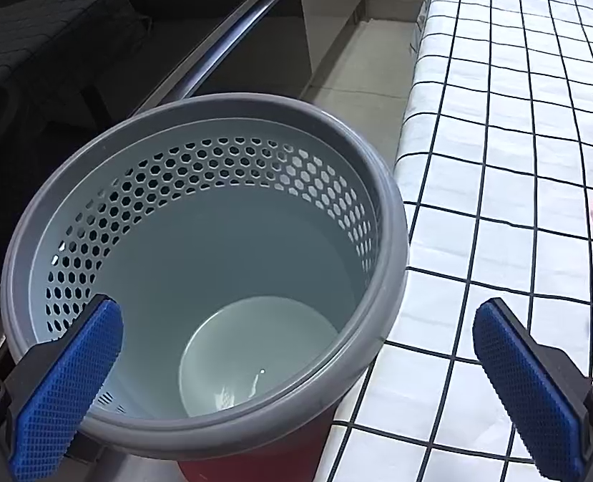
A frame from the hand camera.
> How far back from the spot at pixel (92, 223) is the grey perforated bin at (206, 271) along the optical axis?
A) 184 mm
B) 84 mm
C) 125 mm
D) 57 mm
C) 125 mm
> closer to camera: the spot at pixel (344, 30) or the spot at pixel (458, 295)?
A) the spot at pixel (344, 30)
B) the spot at pixel (458, 295)
B) the spot at pixel (458, 295)
> What depth does the camera see the spot at pixel (123, 300) at?
A) 386 mm
B) 640 mm
C) 1062 mm
D) 233 mm
A) 386 mm
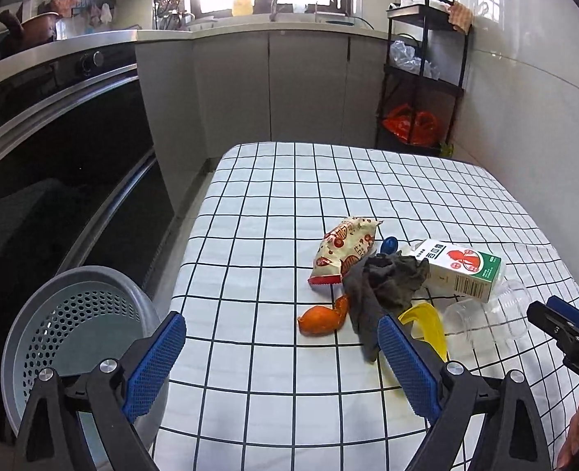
> How far back from the spot at pixel (266, 359) is the snack wrapper at (344, 251) along the optical axis?
A) 28 mm
B) 15 mm
C) 51 mm
C) 51 mm
> closer to camera: the spot at pixel (289, 149) or the grey perforated trash basket at (76, 322)?
A) the grey perforated trash basket at (76, 322)
B) the spot at pixel (289, 149)
A) the grey perforated trash basket at (76, 322)
> What depth does the camera see the grey rag at (385, 288) at?
A) 215 mm
B) 117 mm
A) 215 mm
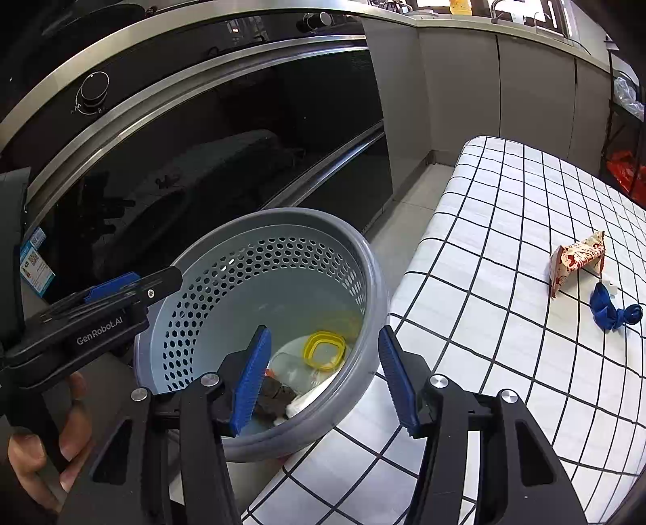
> How far back from the checked cloth at (485, 250) is the spot at pixel (298, 74) along the optical axis?
A) 168 mm
B) 116 mm
C) 80 mm
D) 245 mm
A) 168 mm
> closer to camera: the spot at pixel (405, 243) or the bin at (365, 259)?
A) the bin at (365, 259)
B) the spot at pixel (405, 243)
A) the bin at (365, 259)
> What depth does the camera see the spot at pixel (126, 349) at?
A) 296 mm
B) 488 mm
A) 296 mm
